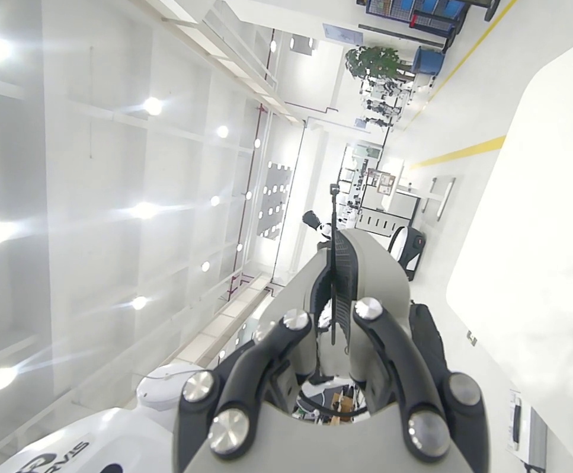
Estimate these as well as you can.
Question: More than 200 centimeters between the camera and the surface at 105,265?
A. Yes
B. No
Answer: A.

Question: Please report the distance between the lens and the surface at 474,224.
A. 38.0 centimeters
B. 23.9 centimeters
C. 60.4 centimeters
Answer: C.

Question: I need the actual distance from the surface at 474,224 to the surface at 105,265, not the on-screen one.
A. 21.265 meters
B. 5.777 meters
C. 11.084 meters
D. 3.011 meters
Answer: B.

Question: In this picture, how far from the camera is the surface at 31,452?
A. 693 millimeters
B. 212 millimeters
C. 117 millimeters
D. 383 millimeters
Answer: D.

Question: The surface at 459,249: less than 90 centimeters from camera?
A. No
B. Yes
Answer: A.

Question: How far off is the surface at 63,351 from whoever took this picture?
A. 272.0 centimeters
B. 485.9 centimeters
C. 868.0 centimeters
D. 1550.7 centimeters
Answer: B.

